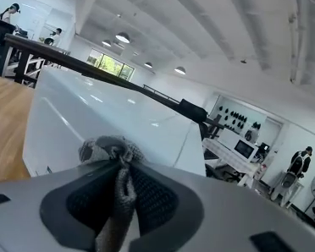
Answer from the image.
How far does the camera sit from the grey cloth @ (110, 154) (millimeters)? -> 105 millimeters
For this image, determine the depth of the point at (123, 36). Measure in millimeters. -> 3504 millimeters
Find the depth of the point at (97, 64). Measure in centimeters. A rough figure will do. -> 505 centimeters
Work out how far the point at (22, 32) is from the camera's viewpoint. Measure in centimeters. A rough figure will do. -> 205 centimeters
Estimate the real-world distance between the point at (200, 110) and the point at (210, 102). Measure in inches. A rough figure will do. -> 184 inches
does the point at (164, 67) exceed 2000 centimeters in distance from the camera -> no
